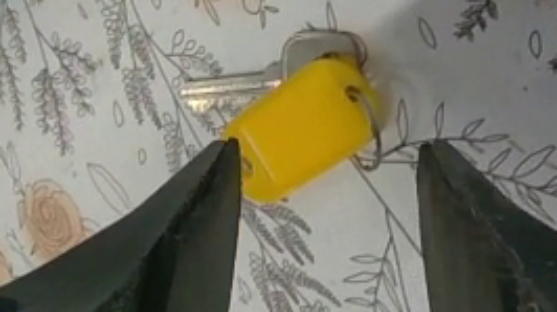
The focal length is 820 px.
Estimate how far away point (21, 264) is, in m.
0.26
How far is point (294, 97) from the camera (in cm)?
17.9
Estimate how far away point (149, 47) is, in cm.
21.1
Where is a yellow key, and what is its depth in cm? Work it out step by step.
Pixel: (319, 116)
Opposite edges: (274, 88), (327, 168)
Span in pixels = √((327 - 274)² + (168 - 88)²) = 96 px
True span ≈ 2.1 cm
Depth = focal length × true span / span in pixels = 820 × 2.1 / 96 = 17.9 cm
